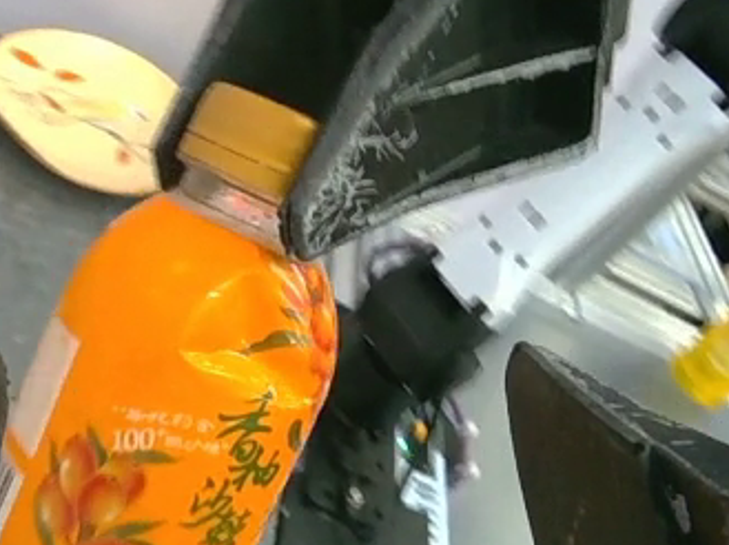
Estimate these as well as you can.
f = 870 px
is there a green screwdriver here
No
